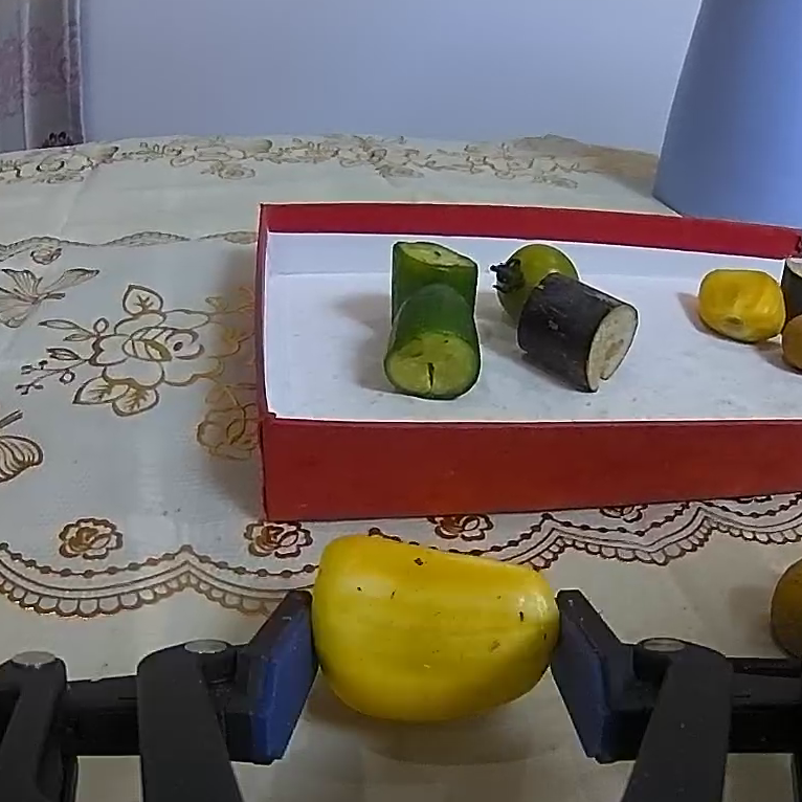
**Question:** If a box is put right beside the blue electric kettle on its left-hand side in the picture, is it horizontally closer to the green tomato seen at x=531, y=265 than the blue electric kettle is?
**Answer:** yes

**Question:** Trimming the image from the bottom edge upward, which of the blue electric kettle or the green tomato seen at x=531, y=265 stays visible longer?
**Answer:** the blue electric kettle

**Question:** If the blue electric kettle and the yellow pepper-like fruit seen at x=420, y=633 swapped places, on which side of the yellow pepper-like fruit seen at x=420, y=633 would the blue electric kettle then be in the image, right or left?
**Answer:** left

**Question:** If this scene were split into depth-ordered layers for compositing, would the layer for the yellow pepper-like fruit seen at x=420, y=633 sit above the layer for the blue electric kettle?
**Answer:** yes

**Question:** Does the green tomato seen at x=531, y=265 fail to be farther from the lens than the blue electric kettle?
**Answer:** yes

**Question:** If the green tomato seen at x=531, y=265 must leave the photo by the nearest side, which way does it travel, right or left?
**Answer:** right

